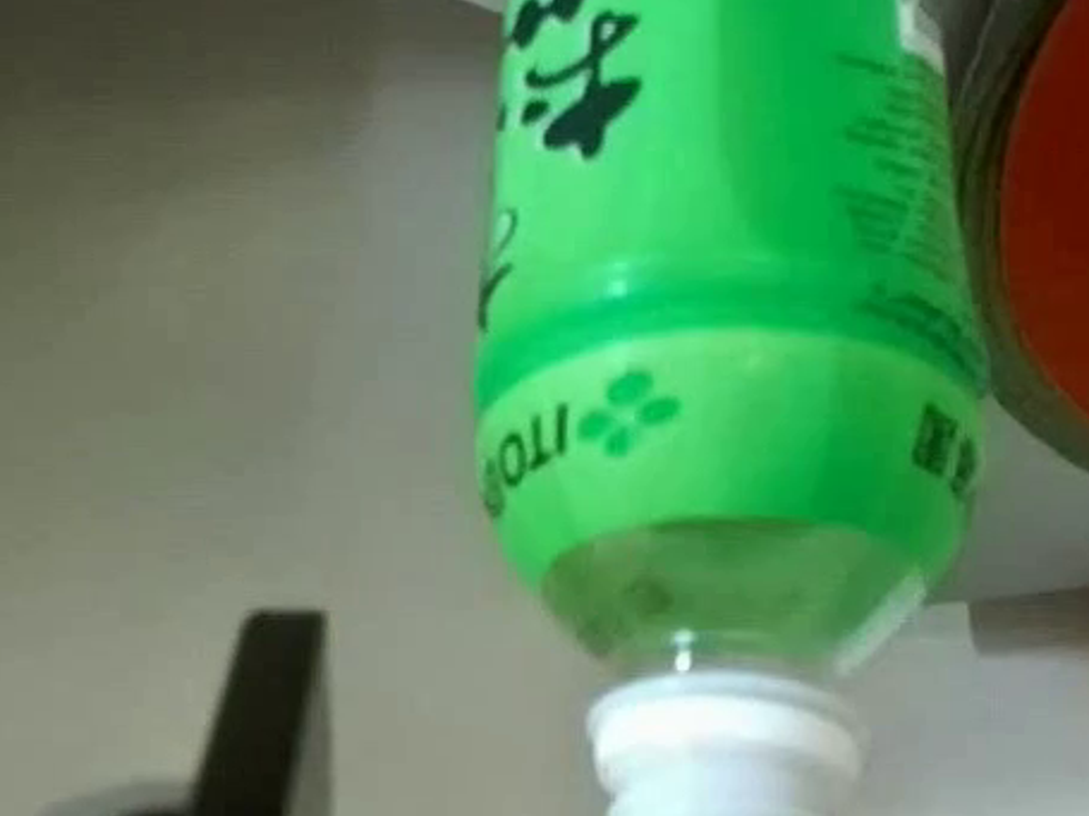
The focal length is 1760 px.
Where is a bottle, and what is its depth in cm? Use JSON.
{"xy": [724, 92], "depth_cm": 21.7}
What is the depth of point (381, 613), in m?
0.769
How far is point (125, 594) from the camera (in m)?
0.816
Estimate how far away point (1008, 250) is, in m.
0.406
